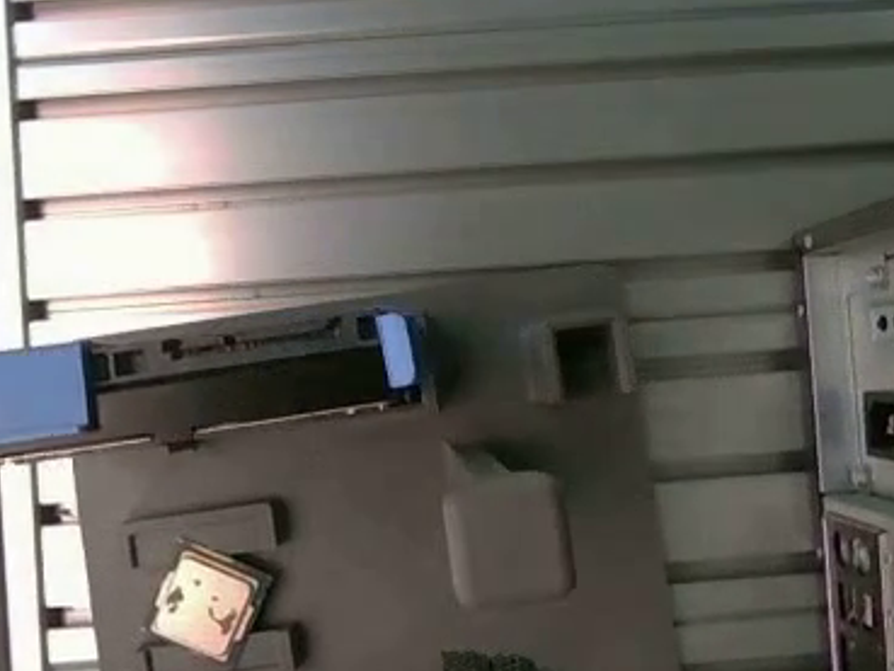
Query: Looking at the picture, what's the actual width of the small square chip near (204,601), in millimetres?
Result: about 35 mm
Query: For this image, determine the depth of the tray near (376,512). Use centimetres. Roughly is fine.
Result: about 36 cm
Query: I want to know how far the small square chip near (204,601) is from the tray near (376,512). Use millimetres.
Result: about 71 mm
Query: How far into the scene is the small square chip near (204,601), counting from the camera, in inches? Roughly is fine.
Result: about 14 in
